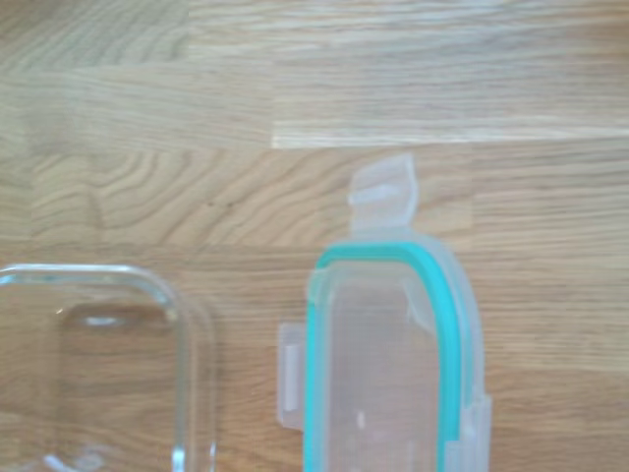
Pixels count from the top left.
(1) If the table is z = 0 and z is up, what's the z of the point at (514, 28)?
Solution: 0.0 centimetres
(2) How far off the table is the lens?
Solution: 27.4 centimetres
